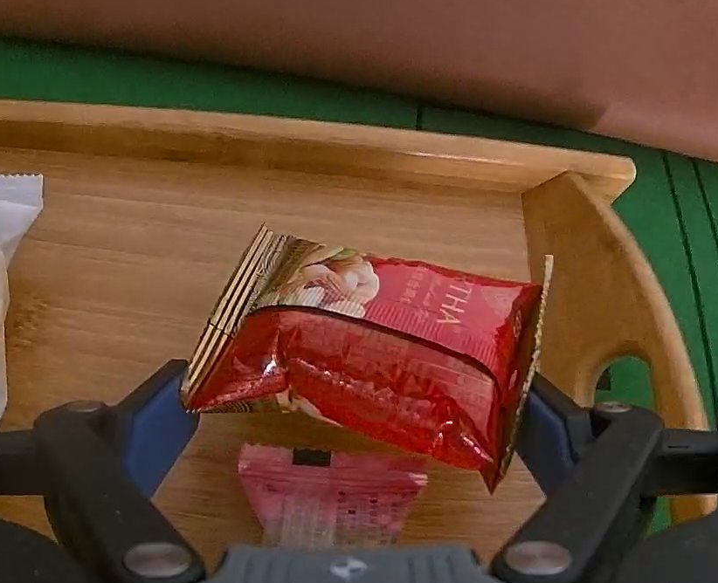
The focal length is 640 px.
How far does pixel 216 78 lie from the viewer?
0.28m

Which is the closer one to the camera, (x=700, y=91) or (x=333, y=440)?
(x=333, y=440)

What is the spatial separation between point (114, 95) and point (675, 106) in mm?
254

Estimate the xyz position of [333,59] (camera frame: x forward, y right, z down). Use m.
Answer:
(0.267, -0.011, -0.099)

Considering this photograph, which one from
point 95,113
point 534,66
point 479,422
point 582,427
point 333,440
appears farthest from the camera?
point 534,66

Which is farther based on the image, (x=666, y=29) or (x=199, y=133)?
(x=666, y=29)

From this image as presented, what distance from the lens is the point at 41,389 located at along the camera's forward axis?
7.12 inches

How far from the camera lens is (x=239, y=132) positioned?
22.5cm

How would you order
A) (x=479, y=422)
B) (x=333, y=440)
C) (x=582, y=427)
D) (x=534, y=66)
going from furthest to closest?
(x=534, y=66) > (x=333, y=440) > (x=479, y=422) > (x=582, y=427)

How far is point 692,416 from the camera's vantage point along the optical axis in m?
0.15

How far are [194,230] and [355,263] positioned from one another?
0.10m

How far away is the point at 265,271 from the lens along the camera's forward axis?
141mm

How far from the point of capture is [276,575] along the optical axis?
0.177 feet

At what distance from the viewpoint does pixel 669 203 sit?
0.847 ft

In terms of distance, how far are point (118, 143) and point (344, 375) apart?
150mm

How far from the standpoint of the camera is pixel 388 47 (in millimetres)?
262

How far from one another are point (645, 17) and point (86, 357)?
0.28 meters

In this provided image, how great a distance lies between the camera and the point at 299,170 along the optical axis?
23.4 centimetres

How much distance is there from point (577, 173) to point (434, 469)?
0.12 meters

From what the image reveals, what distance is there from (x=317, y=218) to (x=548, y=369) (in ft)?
0.31

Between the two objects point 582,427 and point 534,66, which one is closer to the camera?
point 582,427

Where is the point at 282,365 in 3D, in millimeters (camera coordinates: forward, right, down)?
(132, -15, 15)

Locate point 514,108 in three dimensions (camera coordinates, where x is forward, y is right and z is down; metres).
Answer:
(0.268, 0.067, -0.078)
